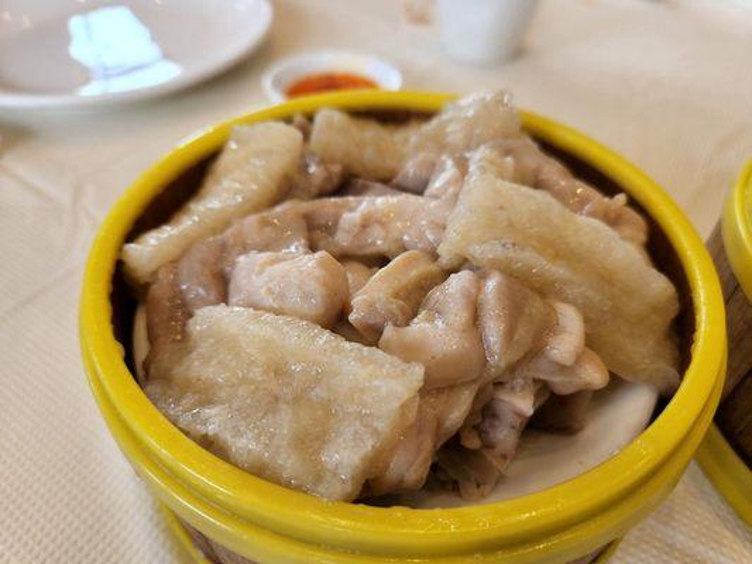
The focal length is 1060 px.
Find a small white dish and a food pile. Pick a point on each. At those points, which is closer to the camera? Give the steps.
Small white dish: pixel (328, 65), depth ≈ 50.4 cm
Food pile: pixel (394, 301), depth ≈ 27.0 cm
Depths: 27.0 < 50.4
Closer: food pile
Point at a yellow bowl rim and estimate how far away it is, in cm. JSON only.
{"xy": [402, 520], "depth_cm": 23.8}
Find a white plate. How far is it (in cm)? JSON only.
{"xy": [535, 444], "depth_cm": 28.8}
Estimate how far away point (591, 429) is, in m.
0.285
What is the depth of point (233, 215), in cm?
32.0
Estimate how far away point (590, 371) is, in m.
0.271
